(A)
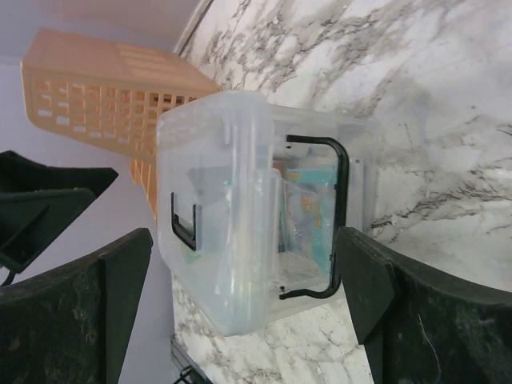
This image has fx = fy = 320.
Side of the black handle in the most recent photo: right.
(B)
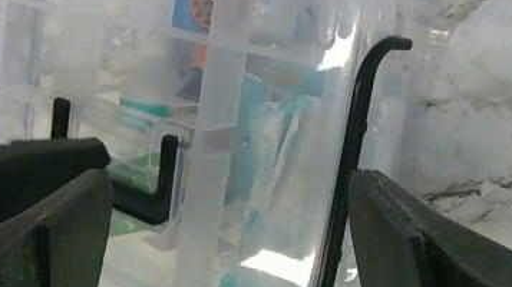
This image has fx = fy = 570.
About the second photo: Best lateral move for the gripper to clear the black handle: left.
